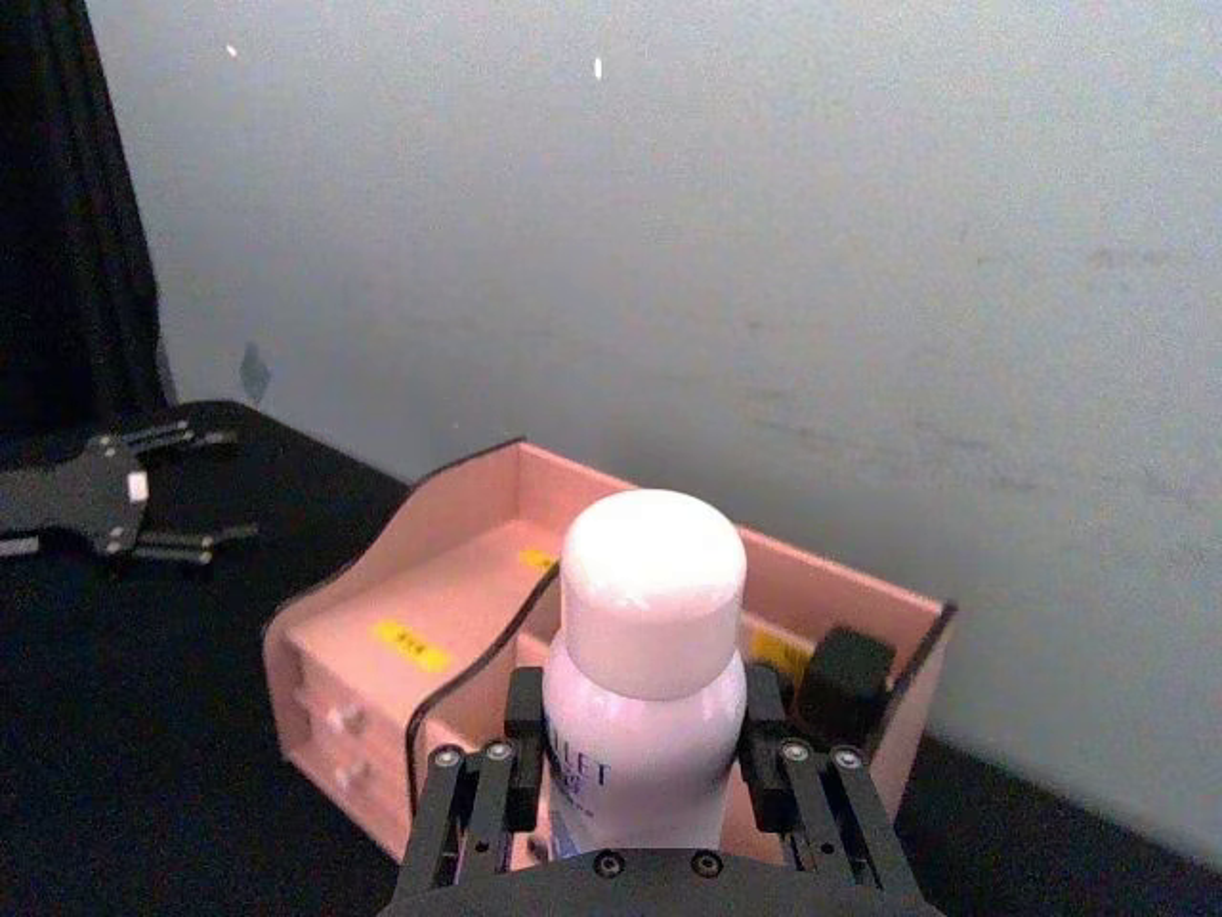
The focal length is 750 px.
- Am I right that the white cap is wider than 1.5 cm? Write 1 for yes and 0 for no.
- 1
